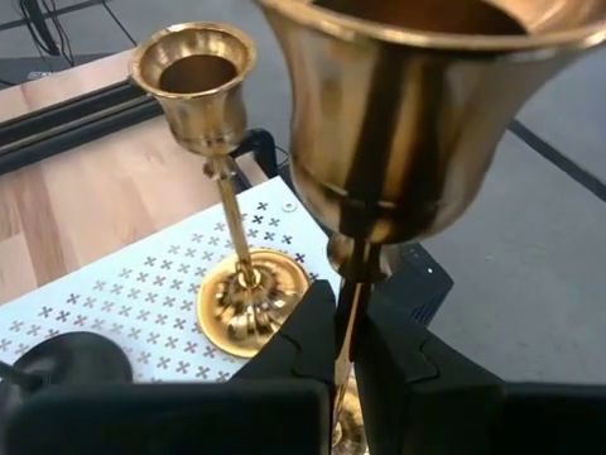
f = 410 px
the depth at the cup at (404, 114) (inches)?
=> The cup at (404, 114) sits about 2.3 inches away.
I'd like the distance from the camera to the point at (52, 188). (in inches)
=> That's 19.5 inches.
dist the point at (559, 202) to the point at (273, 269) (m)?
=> 1.623 meters or so.
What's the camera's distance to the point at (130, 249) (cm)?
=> Around 26.3 centimeters.
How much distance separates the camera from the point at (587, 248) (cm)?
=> Depth: 141.5 centimeters.
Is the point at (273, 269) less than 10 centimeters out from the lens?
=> no
